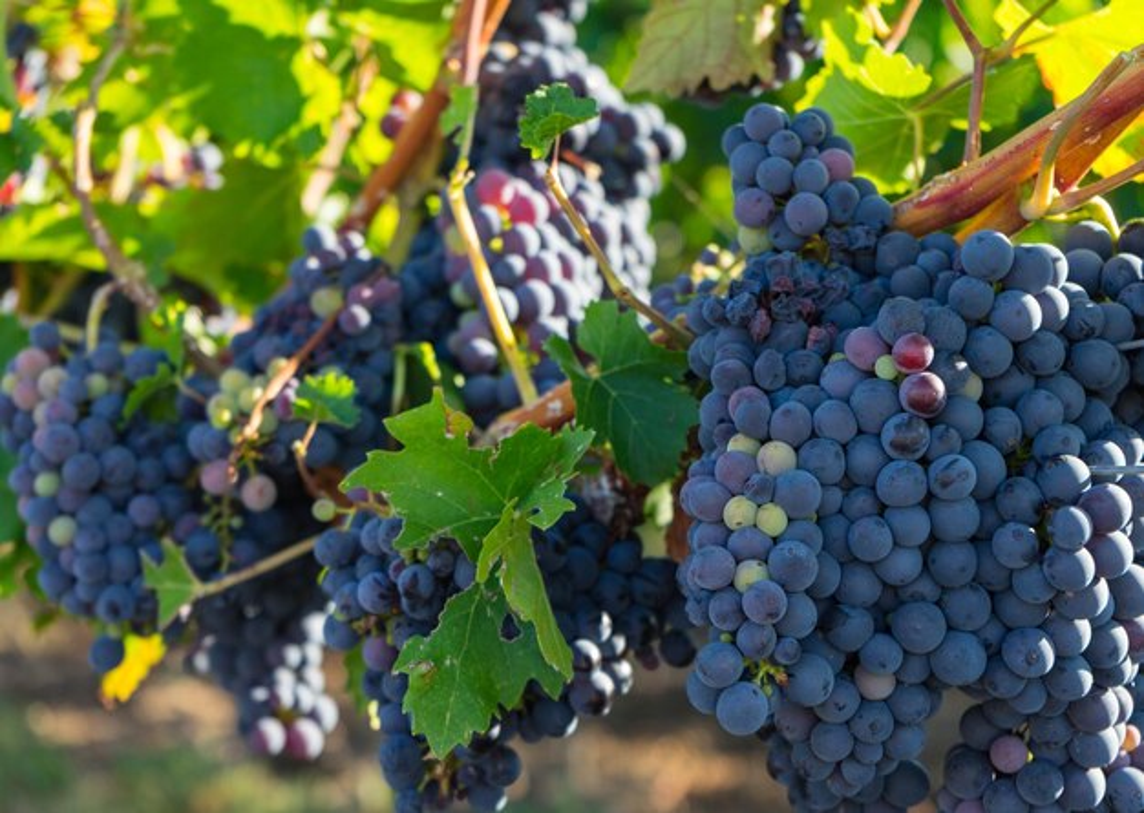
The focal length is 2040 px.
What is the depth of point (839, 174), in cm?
60.9
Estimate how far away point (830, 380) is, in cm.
57.2
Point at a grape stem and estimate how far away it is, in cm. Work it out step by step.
Location: (488, 289)
Edge pixels: (454, 172), (529, 404)
Size in pixels = √((529 - 454)² + (404 - 172)²) = 244 px
Actual size ≈ 8.2 cm
Depth = focal length · actual size / size in pixels = 2040 · 8.2 / 244 = 68.6 cm
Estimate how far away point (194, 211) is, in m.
0.906
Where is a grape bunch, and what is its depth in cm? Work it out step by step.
Location: (271, 660)
Edge pixels: (249, 543), (295, 759)
Size in pixels = √((295 - 249)² + (759 - 543)²) = 221 px
Actual size ≈ 8.6 cm
Depth = focal length · actual size / size in pixels = 2040 · 8.6 / 221 = 79.4 cm
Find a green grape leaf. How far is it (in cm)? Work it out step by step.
Location: (468, 475)
Edge pixels: (346, 479), (572, 474)
Size in pixels = √((572 - 346)² + (479 - 474)²) = 226 px
Actual size ≈ 6.7 cm
Depth = focal length · actual size / size in pixels = 2040 · 6.7 / 226 = 60.5 cm
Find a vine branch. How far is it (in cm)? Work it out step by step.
Location: (258, 569)
Edge pixels: (194, 598), (317, 541)
Size in pixels = √((317 - 194)² + (598 - 541)²) = 136 px
Actual size ≈ 4.7 cm
Depth = focal length · actual size / size in pixels = 2040 · 4.7 / 136 = 70.5 cm
